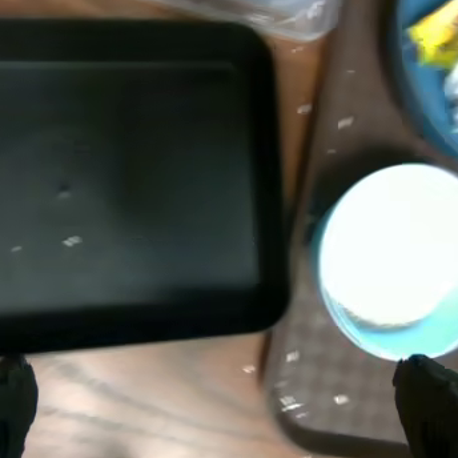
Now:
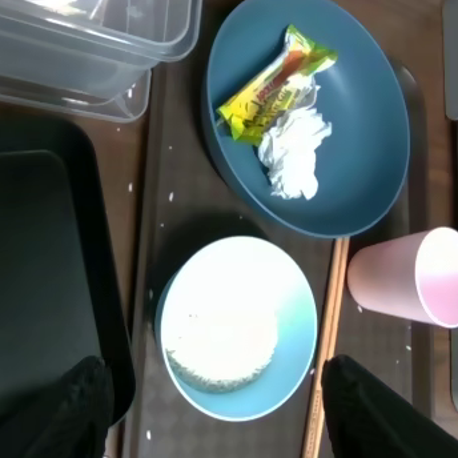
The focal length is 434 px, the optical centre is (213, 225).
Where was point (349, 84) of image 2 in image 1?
out of view
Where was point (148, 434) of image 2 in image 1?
[291, 356]
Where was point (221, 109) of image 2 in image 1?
[411, 32]
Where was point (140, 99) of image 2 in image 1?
[323, 17]
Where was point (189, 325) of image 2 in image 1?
[348, 256]
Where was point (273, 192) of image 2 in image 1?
[456, 130]
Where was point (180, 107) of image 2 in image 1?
[365, 29]
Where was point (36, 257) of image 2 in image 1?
[208, 166]
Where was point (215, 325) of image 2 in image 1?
[375, 261]
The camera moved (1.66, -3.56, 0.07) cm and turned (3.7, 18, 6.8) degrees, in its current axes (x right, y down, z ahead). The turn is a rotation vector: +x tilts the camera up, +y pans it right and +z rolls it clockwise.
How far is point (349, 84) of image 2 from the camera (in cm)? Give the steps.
In image 1: out of view, so can't triangulate
Depth by eye ≈ 40.1 cm
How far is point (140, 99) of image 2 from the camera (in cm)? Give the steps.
In image 1: (323, 17)
Lens distortion: small
Without the rotation = (323, 17) rotated by (-3.7, -18, -6.8) degrees = (161, 51)
Parallax in y = 51 - 99 = -48 px
Pixels from centre = 51 - 225 = -174 px
Depth = (focal length · move down - pixels from centre · move ahead) / parallax = (434 · (-3.56) - (-174) · 0.07) / (-48) = (-1545.04 - (-12.18)) / (-48) = -1532.86 / (-48) = 31.9 cm
